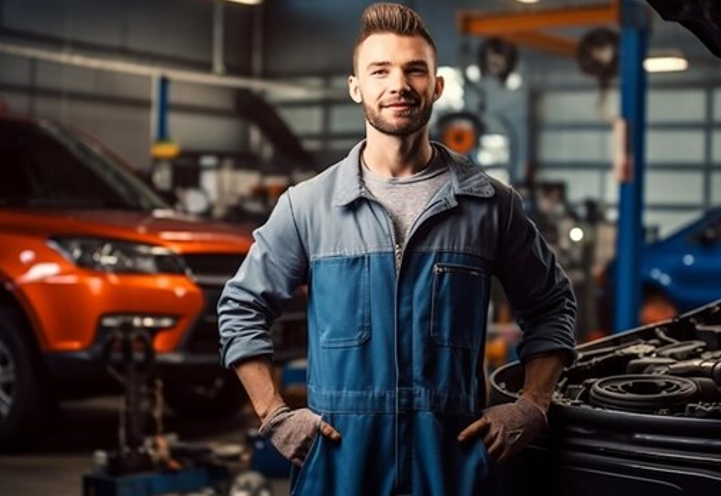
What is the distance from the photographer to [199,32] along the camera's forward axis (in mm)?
21304

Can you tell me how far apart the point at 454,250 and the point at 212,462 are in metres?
2.30

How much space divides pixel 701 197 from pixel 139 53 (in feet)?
30.1

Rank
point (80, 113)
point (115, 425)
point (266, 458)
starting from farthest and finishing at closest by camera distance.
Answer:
point (80, 113) > point (115, 425) > point (266, 458)

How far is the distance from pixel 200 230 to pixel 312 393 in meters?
3.71

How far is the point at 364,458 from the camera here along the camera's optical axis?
193 cm

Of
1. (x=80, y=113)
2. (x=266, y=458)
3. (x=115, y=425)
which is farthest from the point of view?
(x=80, y=113)

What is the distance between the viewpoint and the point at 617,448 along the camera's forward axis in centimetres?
213

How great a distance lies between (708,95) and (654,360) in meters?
15.5

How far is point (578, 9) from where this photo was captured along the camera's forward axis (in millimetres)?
9765

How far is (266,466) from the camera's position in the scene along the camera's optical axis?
514cm

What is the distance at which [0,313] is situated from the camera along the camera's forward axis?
17.9ft

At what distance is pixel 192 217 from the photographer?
6062mm

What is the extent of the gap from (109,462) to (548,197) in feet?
24.4

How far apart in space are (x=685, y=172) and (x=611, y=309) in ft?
30.1

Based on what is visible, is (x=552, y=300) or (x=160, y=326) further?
(x=160, y=326)

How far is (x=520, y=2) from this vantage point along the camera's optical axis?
726 inches

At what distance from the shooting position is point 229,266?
5.60 metres

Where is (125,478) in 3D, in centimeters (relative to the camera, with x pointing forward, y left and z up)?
(370, 70, -69)

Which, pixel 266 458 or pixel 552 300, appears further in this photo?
pixel 266 458

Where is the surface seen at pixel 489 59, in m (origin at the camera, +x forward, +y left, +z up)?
(11.96, -1.27, 1.85)

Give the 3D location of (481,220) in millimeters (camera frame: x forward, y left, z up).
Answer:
(2013, -199, 45)

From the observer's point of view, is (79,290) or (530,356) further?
(79,290)
